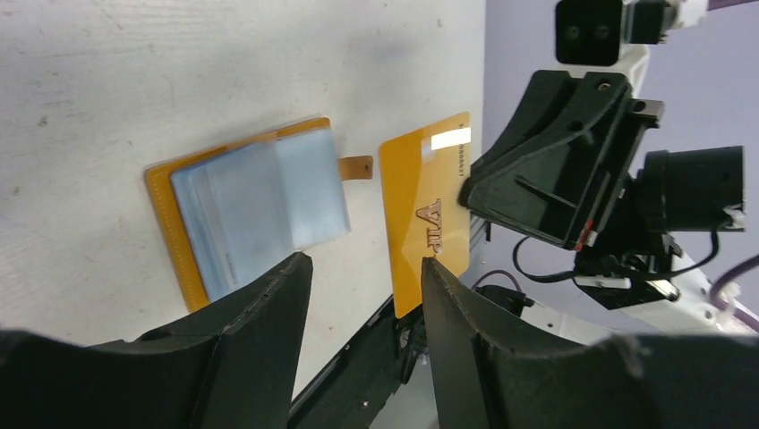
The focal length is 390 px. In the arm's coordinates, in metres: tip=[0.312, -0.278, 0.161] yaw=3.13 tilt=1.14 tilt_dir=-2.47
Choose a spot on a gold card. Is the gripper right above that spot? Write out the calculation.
Gold card: at (425, 163)
Spot straight below the gripper: (149, 211)
Offset right in the picture ≈ 0.032 m
Offset up in the picture ≈ 0.035 m
Picture right, in the arm's axes = (cos(yaw), sin(yaw)) = (cos(3.13), sin(3.13)) = (-1.000, 0.012)
Picture up, in the arm's axes = (-sin(yaw), cos(yaw)) = (-0.012, -1.000)
Move = offset right × picture right + offset up × picture up = 0.032 × (-1.000, 0.012) + 0.035 × (-0.012, -1.000) = (-0.032, -0.035) m
New position = tip + move = (0.312, -0.278) + (-0.032, -0.035) = (0.280, -0.313) m
Distance to move = √((-0.032)² + (-0.035)²) = 0.047 m
Lined up (within 0.02 m)? 0.047 ≥ 0.02, so no
